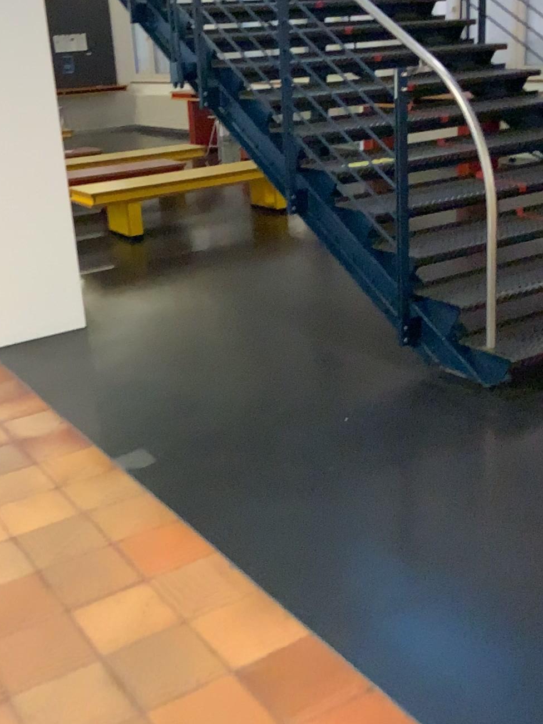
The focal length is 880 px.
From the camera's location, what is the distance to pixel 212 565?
273cm

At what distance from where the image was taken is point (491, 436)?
3499mm

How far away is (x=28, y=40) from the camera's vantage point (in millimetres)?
4483

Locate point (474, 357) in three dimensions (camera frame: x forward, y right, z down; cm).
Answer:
(403, 92, -2)

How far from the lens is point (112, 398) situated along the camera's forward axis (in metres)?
4.04

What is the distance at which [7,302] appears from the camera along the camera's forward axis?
480 cm

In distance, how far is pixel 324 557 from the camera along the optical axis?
274 cm

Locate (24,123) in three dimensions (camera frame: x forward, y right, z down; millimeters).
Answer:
(4589, -1314, -1267)

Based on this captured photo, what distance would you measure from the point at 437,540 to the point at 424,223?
2.05 meters

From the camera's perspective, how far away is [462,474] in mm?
3202

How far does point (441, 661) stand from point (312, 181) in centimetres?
297

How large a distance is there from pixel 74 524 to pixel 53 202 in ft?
7.77

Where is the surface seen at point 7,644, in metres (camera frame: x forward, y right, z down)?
(2.40, -0.71, 0.76)

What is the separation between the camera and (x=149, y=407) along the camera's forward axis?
3915mm

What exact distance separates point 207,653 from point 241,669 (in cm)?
11

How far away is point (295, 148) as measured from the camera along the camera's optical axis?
4.69 meters
